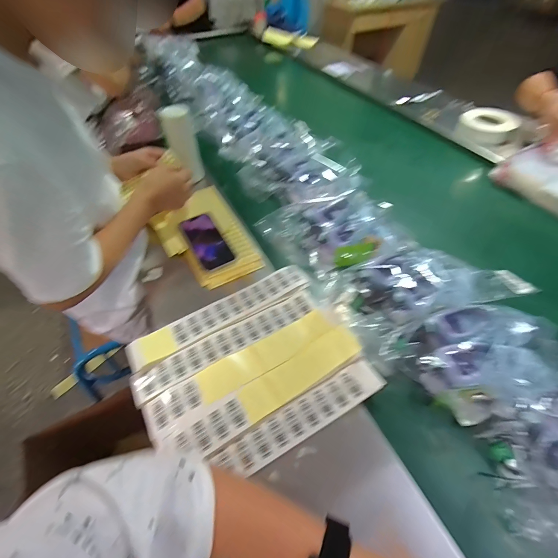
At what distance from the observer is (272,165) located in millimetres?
758

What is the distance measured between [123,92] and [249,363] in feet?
3.814

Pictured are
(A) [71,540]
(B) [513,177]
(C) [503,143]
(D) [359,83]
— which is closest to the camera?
(A) [71,540]

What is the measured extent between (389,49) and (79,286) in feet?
9.149

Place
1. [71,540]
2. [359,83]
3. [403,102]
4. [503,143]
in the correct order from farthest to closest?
[359,83] → [403,102] → [503,143] → [71,540]

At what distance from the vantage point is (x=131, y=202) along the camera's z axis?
1.718ft

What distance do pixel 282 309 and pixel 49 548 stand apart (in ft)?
1.248

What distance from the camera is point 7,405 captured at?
1027mm

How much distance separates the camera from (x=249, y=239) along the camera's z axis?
62.4 cm

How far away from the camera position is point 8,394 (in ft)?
3.369

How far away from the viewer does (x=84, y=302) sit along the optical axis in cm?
55.1

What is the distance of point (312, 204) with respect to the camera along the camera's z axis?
0.616m

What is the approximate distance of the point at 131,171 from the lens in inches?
25.40

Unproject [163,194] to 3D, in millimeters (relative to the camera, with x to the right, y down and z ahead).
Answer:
(-230, -168, 560)

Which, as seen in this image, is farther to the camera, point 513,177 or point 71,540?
point 513,177

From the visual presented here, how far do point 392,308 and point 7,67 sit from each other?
2.090 ft

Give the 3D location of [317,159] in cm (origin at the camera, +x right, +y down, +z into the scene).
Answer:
(9.8, -30.5, 72.7)

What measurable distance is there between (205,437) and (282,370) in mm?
138

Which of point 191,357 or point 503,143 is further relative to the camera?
point 503,143

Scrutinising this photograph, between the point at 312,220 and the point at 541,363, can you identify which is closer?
the point at 541,363

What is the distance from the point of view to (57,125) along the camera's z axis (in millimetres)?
467

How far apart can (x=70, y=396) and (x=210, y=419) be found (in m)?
1.041

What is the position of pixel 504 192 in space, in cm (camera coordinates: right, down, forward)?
(60.8, -23.3, 77.2)
